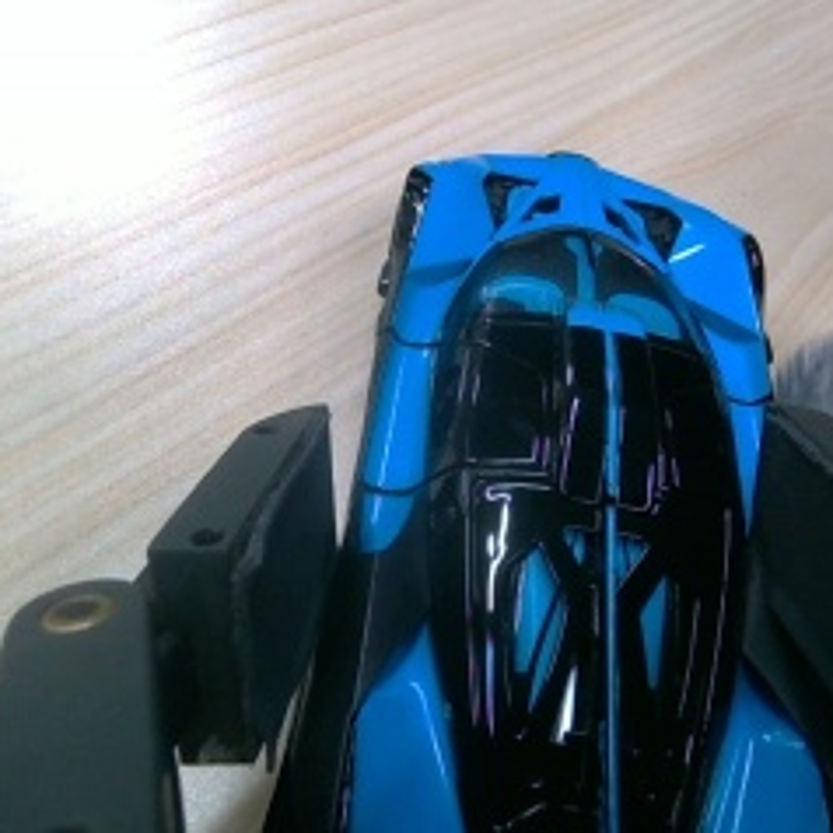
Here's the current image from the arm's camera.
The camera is 11.5 cm above the table.
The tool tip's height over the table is 2.0 cm.
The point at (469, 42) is 0.0 cm above the table.
